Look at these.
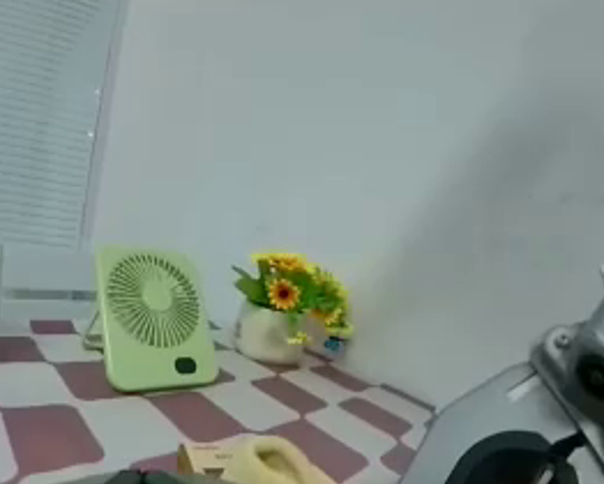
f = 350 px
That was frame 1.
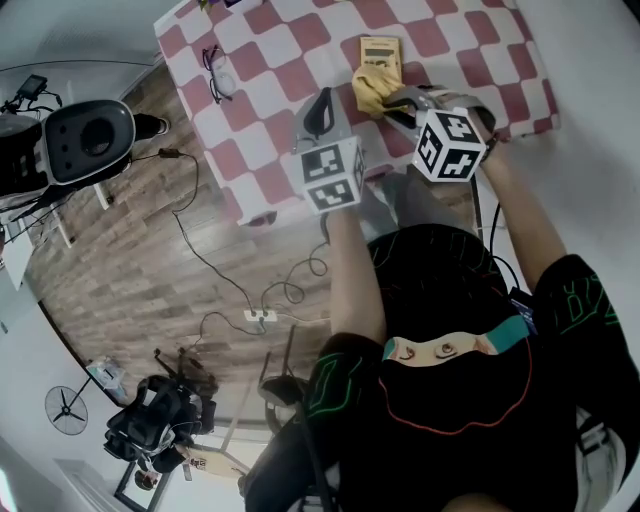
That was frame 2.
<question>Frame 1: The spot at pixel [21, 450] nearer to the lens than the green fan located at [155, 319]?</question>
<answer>Yes</answer>
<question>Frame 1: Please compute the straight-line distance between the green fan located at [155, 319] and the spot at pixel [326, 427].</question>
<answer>204 mm</answer>
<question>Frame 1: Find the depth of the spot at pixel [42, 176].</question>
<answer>673 mm</answer>
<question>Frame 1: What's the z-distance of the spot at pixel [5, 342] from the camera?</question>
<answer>275 mm</answer>
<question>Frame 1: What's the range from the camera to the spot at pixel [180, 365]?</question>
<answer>316 mm</answer>
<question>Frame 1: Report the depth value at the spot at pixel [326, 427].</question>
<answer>330 mm</answer>
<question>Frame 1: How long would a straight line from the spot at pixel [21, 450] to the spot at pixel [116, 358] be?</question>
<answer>128 mm</answer>
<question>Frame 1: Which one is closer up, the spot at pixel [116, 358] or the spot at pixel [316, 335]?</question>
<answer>The spot at pixel [116, 358]</answer>
